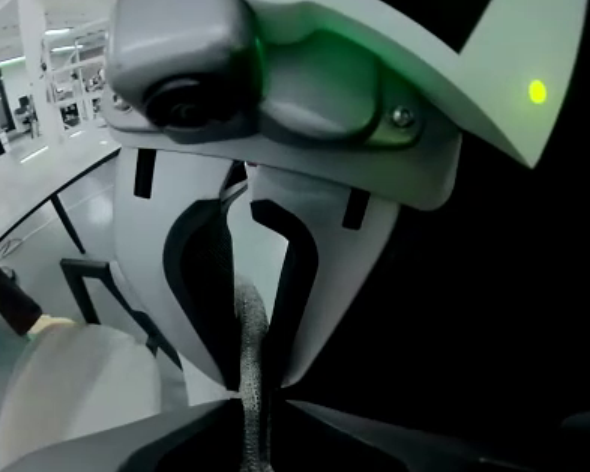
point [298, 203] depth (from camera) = 3in
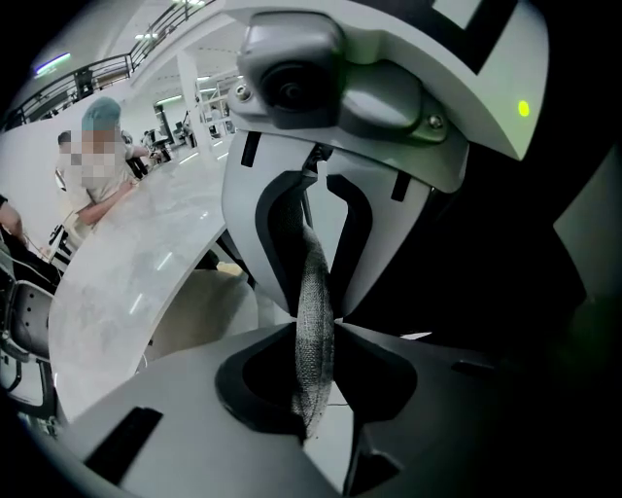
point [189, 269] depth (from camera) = 7in
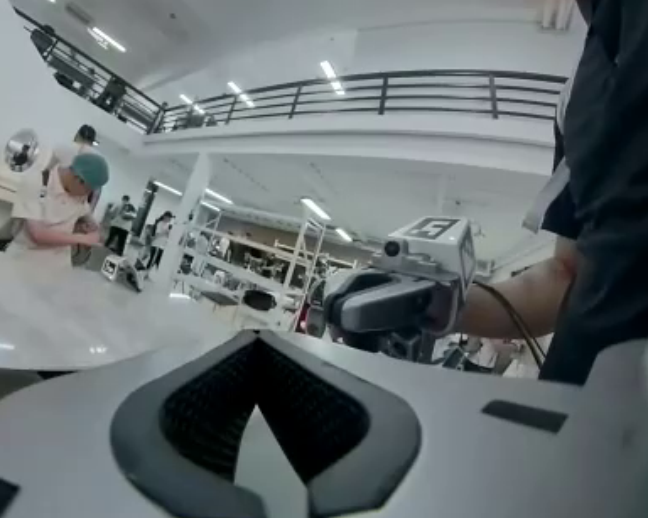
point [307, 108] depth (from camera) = 122in
